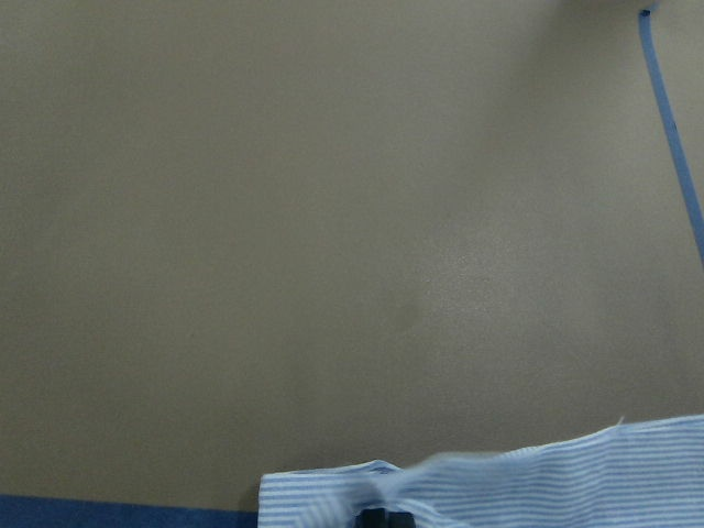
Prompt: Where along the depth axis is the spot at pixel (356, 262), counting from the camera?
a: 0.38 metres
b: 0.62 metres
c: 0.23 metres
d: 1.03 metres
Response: c

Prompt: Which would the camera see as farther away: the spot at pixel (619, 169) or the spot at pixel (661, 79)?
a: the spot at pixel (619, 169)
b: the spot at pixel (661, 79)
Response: b

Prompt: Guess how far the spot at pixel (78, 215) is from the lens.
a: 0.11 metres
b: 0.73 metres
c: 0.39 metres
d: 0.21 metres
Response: d

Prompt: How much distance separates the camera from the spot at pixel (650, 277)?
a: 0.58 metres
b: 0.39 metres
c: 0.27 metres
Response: c

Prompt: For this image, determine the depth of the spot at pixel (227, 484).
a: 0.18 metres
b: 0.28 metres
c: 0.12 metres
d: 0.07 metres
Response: a

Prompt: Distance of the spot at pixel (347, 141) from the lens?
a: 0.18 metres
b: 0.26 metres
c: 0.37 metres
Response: b

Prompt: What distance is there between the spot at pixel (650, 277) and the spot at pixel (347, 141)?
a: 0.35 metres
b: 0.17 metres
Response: b

